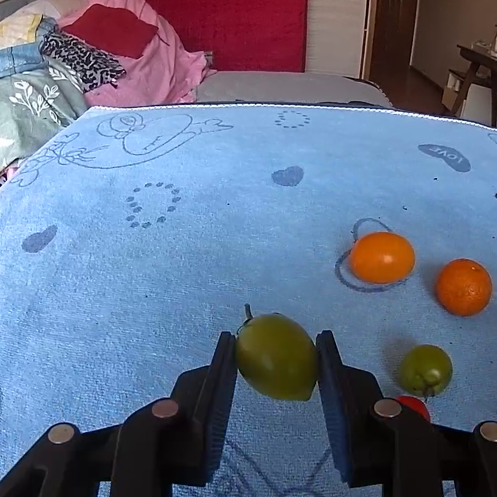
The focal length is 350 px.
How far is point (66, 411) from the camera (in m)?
0.150
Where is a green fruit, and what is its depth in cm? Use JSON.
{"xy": [277, 356], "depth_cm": 10.7}
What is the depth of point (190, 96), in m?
1.615
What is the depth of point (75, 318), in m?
0.197
